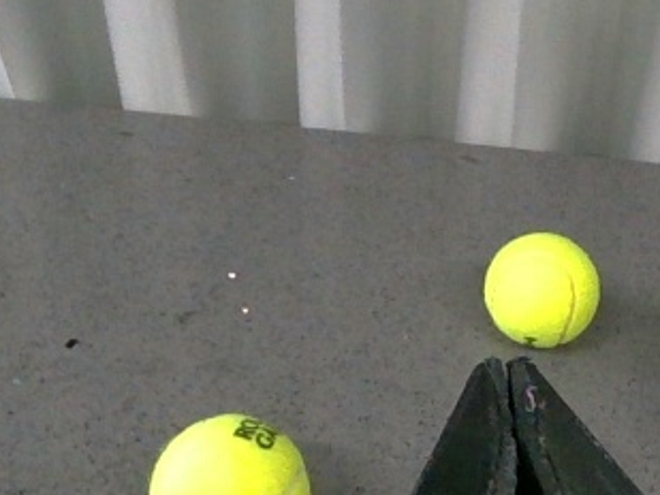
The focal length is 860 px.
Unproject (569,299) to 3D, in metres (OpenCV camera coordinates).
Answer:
(0.134, 0.029, 0.470)

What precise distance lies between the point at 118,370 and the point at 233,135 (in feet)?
0.936

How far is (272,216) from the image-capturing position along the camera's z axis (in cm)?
61.7

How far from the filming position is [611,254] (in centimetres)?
57.8

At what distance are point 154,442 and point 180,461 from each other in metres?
0.091

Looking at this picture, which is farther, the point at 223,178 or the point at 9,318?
the point at 223,178

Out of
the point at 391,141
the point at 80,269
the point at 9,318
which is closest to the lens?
the point at 9,318

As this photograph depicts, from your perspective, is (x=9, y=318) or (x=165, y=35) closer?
(x=9, y=318)

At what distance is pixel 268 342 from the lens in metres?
0.507

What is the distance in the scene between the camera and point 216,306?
21.07 inches

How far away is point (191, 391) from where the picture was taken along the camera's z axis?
1.558 feet

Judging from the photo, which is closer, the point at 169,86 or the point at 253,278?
the point at 253,278

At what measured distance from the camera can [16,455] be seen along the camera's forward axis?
0.440 metres

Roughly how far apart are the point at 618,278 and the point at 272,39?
344mm

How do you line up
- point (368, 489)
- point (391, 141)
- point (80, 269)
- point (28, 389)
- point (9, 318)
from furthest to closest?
point (391, 141) → point (80, 269) → point (9, 318) → point (28, 389) → point (368, 489)

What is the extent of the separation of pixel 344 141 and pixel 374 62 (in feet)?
0.231

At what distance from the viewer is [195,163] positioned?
0.682m

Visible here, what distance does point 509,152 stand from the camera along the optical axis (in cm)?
70.2

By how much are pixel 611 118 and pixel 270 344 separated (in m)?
0.366

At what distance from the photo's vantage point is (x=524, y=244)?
0.488m

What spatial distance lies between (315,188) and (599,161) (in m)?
0.239

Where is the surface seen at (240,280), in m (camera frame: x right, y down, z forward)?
(-0.056, 0.021, 0.555)

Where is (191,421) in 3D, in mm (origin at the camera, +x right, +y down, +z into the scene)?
(-71, 90, 457)
